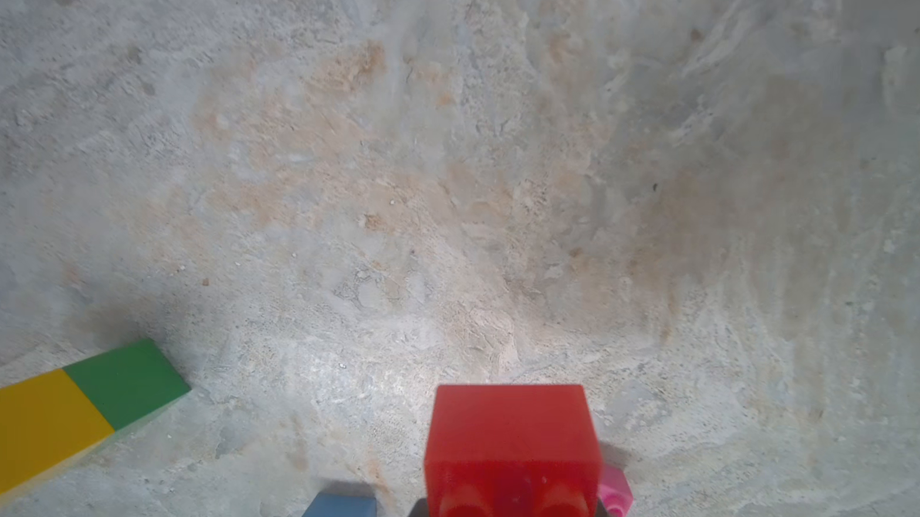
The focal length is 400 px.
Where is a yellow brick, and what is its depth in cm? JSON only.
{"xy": [43, 425], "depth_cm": 15.2}
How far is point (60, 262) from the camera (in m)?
0.193
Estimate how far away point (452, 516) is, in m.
0.075
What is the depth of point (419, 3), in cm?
16.6
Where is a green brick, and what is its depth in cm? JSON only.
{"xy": [129, 378], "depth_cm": 18.0}
